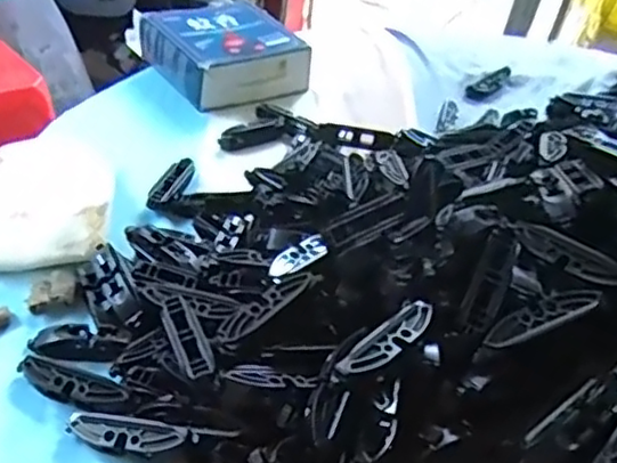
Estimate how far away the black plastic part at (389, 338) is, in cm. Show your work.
Edge pixels: (342, 375), (431, 305)
True span ~ 6.1 cm
Span in pixels = sqrt((431 - 342)**2 + (375 - 305)**2) = 113 px
Focal length ~ 710 px
Depth = focal length * true span / span in pixels = 710 * 6.1 / 113 = 38.3 cm
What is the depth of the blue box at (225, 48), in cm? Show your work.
Edge pixels: (148, 64), (306, 43)
True span ~ 17.5 cm
Span in pixels = sqrt((306 - 148)**2 + (64 - 43)**2) = 159 px
Depth = focal length * true span / span in pixels = 710 * 17.5 / 159 = 78.1 cm
